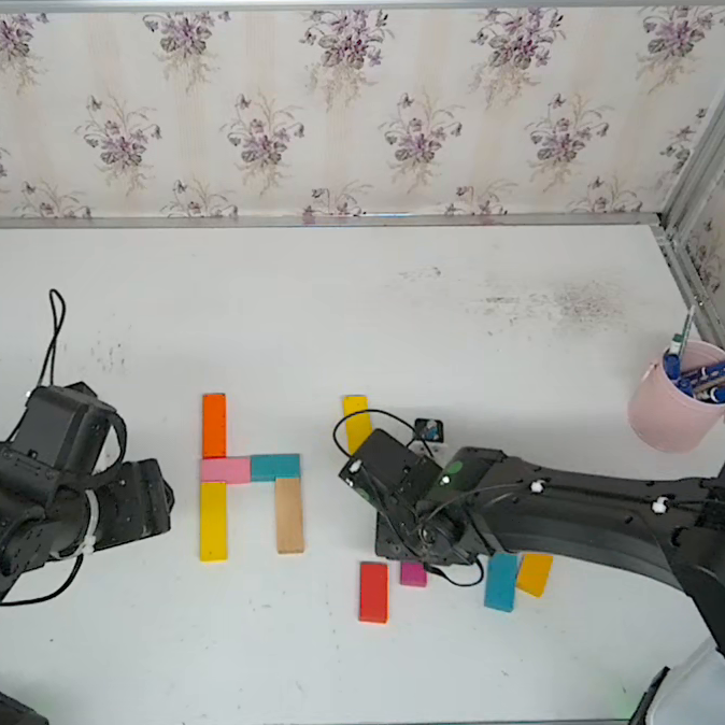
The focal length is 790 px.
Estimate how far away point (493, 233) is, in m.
1.25
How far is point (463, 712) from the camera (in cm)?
79.7
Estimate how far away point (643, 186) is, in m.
1.24
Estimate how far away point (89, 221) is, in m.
1.26
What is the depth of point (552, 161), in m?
1.21
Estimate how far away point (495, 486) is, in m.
0.62
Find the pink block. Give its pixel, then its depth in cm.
(212, 467), 96.1 cm
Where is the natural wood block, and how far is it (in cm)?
(290, 501), 92.5 cm
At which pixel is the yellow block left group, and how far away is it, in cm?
(214, 497), 93.3 cm
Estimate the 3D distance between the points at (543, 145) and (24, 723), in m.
1.00
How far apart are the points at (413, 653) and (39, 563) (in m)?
0.46
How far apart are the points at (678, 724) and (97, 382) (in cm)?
74.6
